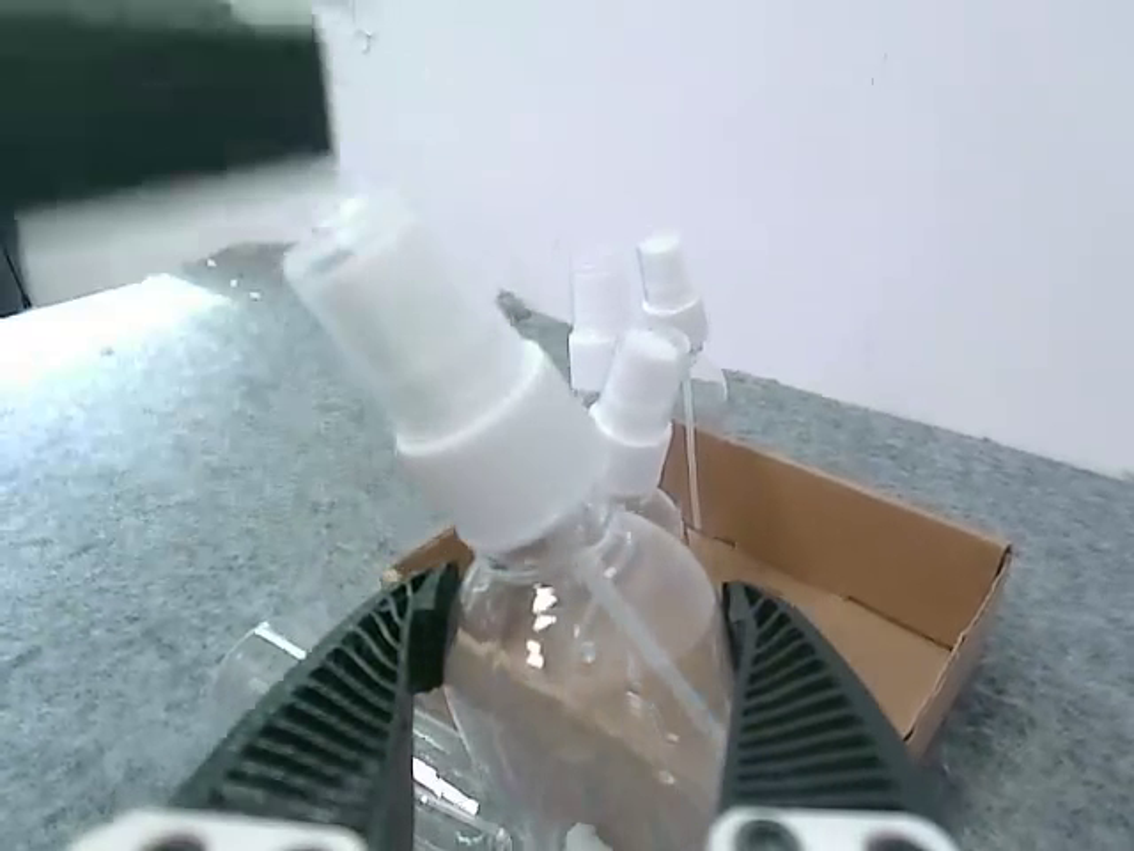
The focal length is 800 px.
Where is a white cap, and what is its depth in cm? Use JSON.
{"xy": [498, 444], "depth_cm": 9.2}
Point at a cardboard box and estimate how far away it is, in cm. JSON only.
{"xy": [899, 584], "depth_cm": 29.8}
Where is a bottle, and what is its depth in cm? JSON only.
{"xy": [589, 678], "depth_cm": 10.7}
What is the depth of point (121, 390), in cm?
47.8
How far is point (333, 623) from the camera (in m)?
0.315
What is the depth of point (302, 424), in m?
0.449
